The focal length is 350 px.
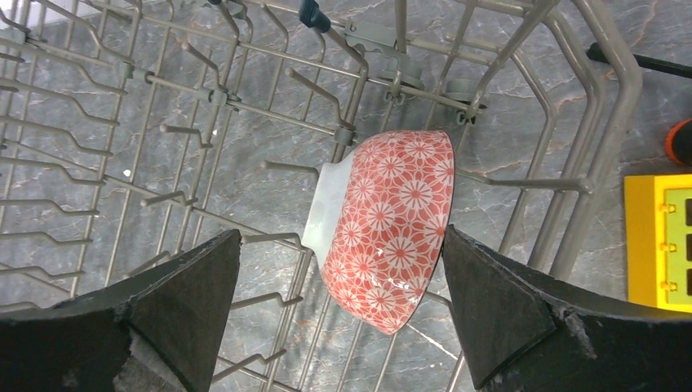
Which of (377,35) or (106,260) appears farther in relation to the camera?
(106,260)

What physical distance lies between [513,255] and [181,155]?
289mm

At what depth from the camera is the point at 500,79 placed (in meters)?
0.27

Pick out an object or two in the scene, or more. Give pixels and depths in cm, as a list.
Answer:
- yellow block [658,241]: 22.2 cm

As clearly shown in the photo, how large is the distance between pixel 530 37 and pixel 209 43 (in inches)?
10.29

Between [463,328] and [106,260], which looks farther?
[106,260]

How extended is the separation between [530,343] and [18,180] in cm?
46.0

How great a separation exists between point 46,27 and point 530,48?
0.43 m

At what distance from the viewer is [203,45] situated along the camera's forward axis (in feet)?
1.01

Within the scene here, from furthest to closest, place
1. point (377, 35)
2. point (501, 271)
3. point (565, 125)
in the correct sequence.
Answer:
point (565, 125) → point (377, 35) → point (501, 271)

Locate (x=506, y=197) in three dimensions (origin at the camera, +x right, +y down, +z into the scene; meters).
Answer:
(0.123, 0.000, 0.267)

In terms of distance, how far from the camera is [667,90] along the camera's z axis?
0.24m

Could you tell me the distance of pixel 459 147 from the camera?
27.0cm

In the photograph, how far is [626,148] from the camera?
0.823 ft

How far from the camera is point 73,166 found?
33.4cm

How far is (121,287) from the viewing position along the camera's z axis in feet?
0.28

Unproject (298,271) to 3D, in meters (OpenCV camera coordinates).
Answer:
(-0.039, 0.063, 0.300)

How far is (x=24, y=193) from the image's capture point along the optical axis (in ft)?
1.15
